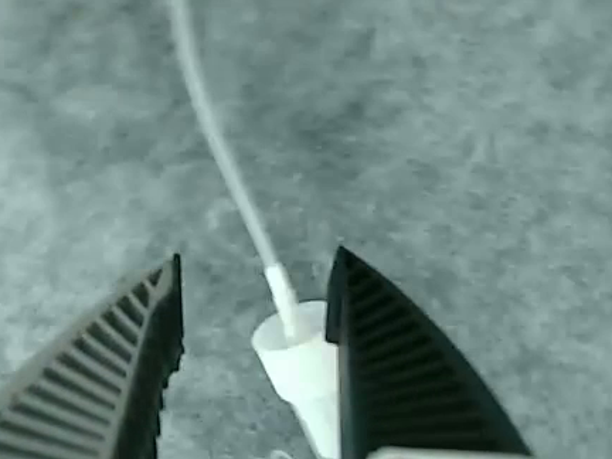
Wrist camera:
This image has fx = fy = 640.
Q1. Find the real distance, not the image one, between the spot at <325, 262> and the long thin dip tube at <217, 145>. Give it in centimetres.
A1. 4.4 cm.

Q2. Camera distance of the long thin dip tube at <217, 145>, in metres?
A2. 0.173 m.

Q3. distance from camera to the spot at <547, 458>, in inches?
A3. 7.3 in.

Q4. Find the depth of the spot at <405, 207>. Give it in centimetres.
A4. 17.4 cm.

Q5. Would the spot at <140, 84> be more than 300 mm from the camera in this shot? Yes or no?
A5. No.

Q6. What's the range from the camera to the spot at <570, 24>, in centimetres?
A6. 16.4 cm.

